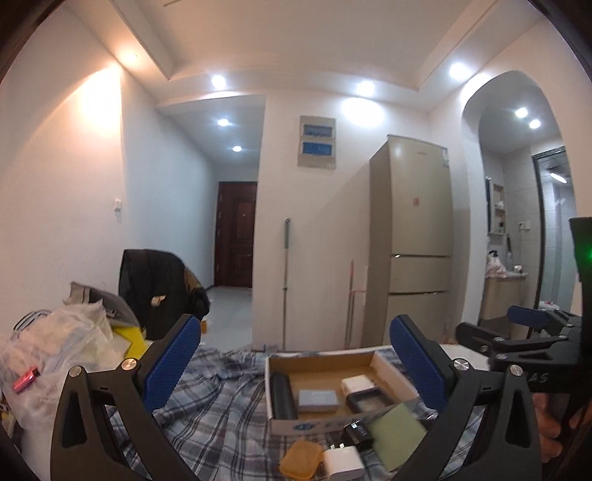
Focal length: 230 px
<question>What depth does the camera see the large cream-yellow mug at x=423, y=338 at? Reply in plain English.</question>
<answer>The camera can't see the large cream-yellow mug from here.</answer>
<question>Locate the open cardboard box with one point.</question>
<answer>x=318, y=361</answer>
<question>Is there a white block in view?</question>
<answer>Yes</answer>
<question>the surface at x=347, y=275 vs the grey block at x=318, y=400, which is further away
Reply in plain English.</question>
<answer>The surface at x=347, y=275 lies farther out.</answer>
